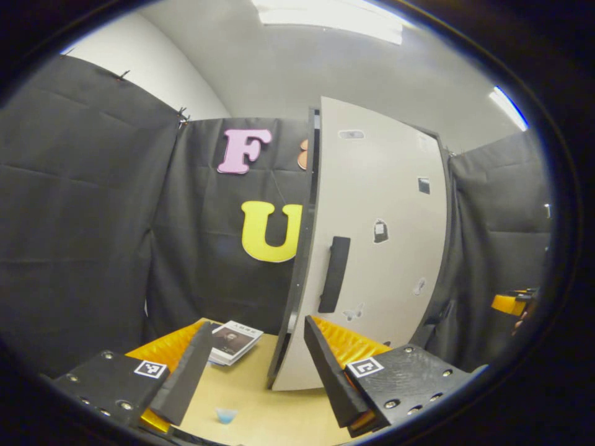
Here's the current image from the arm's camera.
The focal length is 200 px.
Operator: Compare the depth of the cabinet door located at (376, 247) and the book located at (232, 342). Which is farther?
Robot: the book
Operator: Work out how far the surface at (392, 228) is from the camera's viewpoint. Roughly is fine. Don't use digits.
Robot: forty-two centimetres
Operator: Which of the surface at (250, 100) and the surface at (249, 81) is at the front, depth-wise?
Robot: the surface at (249, 81)
